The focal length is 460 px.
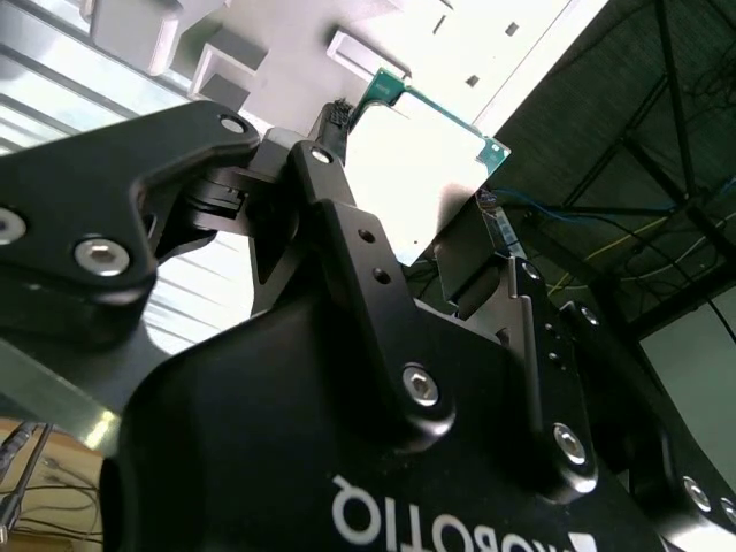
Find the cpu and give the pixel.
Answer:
(432, 148)

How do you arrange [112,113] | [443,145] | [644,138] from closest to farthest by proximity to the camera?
[443,145], [112,113], [644,138]

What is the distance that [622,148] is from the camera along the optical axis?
1214mm

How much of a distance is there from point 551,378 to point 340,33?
0.908 ft

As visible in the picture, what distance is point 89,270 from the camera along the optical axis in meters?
0.060

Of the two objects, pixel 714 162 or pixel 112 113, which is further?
pixel 714 162

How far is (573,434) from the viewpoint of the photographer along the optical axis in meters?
0.080

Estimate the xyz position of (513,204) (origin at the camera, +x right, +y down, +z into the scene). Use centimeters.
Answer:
(43.3, -20.6, 133.4)

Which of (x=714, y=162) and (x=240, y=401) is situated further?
(x=714, y=162)

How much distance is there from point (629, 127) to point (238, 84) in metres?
1.173

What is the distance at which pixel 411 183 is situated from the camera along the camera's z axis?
5.98 inches

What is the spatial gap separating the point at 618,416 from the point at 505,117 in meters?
0.284

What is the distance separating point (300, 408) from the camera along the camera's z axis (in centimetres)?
6.6

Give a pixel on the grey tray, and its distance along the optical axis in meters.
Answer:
(381,24), 0.297 meters

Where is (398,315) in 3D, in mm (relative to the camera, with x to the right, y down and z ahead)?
(6, 7, 79)

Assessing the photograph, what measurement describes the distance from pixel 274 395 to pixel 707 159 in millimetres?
1557

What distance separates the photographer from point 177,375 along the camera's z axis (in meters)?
0.061

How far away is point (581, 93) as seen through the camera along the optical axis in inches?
43.86

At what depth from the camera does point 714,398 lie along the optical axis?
42.68 inches
